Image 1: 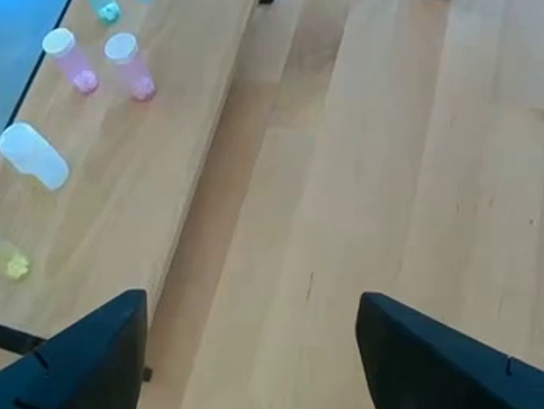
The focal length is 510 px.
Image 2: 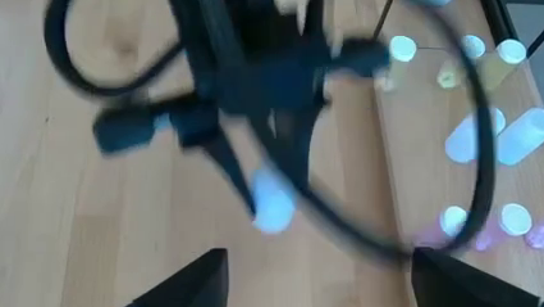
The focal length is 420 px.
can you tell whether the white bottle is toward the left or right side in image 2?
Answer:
Right.
